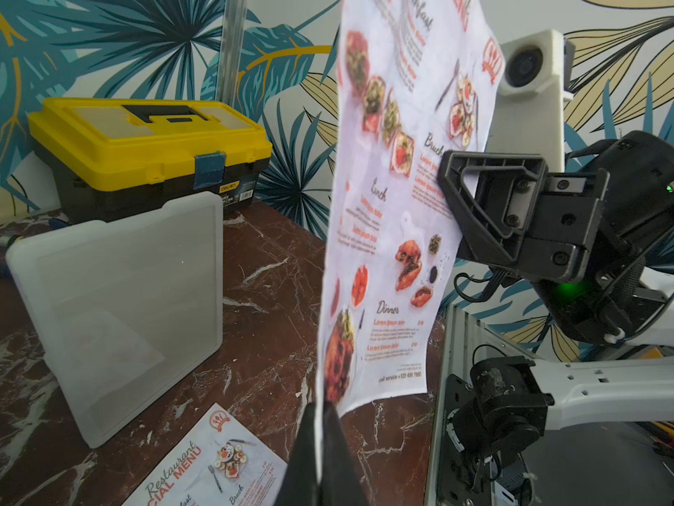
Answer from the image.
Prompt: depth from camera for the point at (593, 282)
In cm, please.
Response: about 24.8 cm

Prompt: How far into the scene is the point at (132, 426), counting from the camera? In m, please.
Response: about 0.298 m

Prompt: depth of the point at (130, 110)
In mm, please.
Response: about 437 mm

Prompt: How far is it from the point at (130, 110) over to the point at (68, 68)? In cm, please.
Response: about 11.1 cm

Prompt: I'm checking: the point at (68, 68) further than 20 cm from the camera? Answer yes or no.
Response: yes

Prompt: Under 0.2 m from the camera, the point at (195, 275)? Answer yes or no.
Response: no

